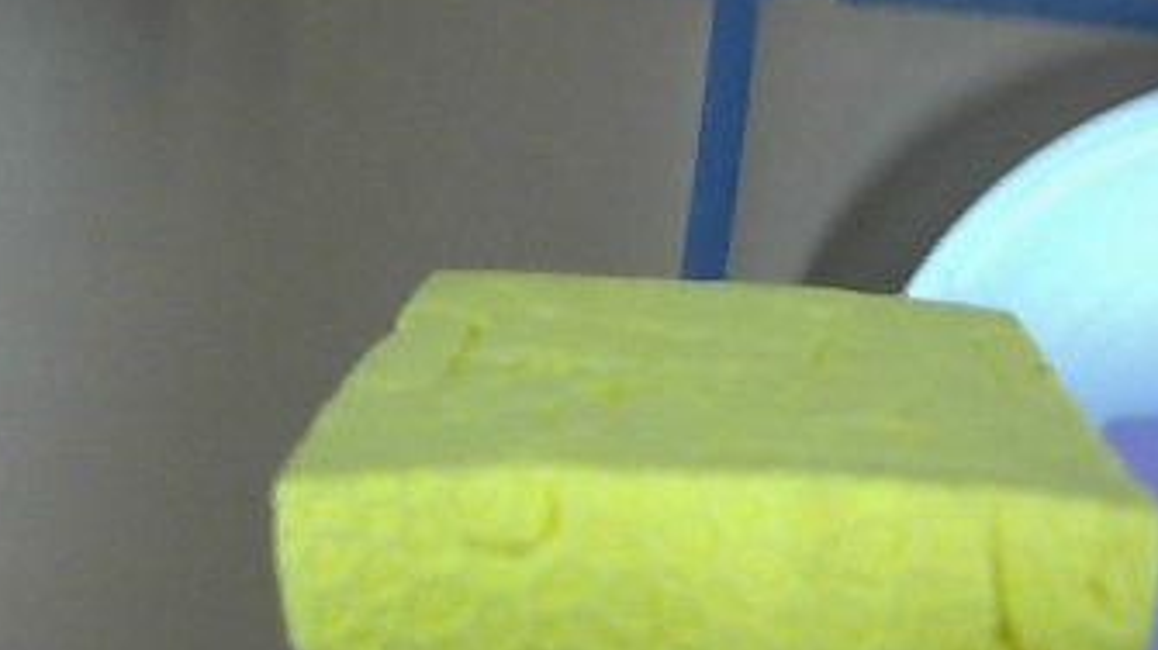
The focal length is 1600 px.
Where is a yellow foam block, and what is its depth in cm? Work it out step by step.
Position in the image: (717, 606)
Opposite edges: (288, 617), (1149, 617)
Apparent size = 1149 - 288 = 861 px
Physical size: about 6.1 cm
Distance = focal length * physical size / apparent size = 1600 * 6.1 / 861 = 11.3 cm
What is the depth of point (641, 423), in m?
0.121
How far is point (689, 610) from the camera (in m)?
0.113
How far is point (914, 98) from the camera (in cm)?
33.6
